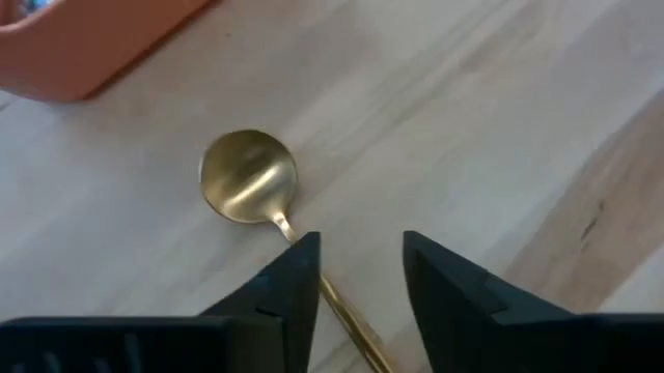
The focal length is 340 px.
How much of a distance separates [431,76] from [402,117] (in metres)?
0.03

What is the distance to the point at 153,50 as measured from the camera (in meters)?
0.17

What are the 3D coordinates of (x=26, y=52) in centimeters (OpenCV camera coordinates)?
(-11.8, -5.3, 12.8)

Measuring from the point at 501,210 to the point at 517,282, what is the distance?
1.19 inches

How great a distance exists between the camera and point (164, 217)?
0.15m

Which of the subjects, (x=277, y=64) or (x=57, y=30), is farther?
(x=277, y=64)

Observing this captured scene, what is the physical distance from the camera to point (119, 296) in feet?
0.47

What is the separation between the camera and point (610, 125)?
151 millimetres

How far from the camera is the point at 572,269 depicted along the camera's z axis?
5.42 inches

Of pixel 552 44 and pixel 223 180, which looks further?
pixel 552 44

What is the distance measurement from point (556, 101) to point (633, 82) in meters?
0.04

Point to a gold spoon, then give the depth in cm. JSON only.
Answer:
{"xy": [249, 176], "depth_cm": 14.2}

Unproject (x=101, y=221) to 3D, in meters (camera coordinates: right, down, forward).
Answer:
(-0.106, 0.015, 0.152)

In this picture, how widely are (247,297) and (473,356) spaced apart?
1.77 inches

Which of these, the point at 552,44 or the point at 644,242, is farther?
the point at 552,44

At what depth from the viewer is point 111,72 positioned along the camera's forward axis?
163 millimetres

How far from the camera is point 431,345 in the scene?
0.08 meters

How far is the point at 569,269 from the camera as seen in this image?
13.8cm
